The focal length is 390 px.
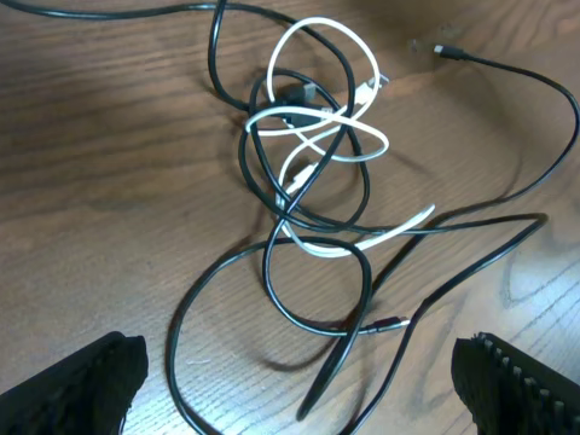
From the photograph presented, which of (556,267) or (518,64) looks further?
(518,64)

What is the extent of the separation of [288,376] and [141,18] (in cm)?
26.0

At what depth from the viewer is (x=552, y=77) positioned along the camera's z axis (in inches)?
18.44

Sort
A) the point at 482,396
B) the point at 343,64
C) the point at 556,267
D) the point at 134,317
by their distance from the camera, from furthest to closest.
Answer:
the point at 556,267 > the point at 343,64 > the point at 134,317 > the point at 482,396

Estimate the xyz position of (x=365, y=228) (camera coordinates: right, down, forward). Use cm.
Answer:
(6.0, 0.9, 30.8)

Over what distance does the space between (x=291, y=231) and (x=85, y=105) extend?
0.502 ft

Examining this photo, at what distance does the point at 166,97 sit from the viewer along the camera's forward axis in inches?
10.36

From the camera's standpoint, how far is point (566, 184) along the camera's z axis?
1.438 ft

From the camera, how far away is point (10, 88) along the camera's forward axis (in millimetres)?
226

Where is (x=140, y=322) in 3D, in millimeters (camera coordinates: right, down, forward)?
(-87, 61, 232)

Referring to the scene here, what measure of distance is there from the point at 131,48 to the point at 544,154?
0.429 m

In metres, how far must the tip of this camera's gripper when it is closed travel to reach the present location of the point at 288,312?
0.175

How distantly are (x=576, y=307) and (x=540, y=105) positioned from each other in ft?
0.758

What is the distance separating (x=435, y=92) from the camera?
14.74 inches

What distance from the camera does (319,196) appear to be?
0.298 metres

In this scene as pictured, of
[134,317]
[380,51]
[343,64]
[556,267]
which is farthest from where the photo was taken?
[556,267]

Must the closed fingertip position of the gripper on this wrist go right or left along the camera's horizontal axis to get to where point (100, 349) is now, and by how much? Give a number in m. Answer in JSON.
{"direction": "left", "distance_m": 0.042}

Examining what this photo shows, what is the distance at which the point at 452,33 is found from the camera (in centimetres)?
40.1

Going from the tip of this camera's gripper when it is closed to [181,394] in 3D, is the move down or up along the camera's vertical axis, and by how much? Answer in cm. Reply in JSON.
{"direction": "down", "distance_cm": 7.1}

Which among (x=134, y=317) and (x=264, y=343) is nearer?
(x=134, y=317)

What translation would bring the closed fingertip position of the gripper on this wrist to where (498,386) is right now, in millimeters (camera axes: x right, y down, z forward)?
(42, 2, -14)

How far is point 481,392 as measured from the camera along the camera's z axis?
90mm

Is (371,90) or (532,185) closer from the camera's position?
(371,90)

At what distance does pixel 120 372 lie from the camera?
0.091 metres

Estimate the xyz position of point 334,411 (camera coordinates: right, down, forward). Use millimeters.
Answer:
(31, 135, 271)

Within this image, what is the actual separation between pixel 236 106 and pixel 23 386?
0.239 metres

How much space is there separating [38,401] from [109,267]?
17.8 cm
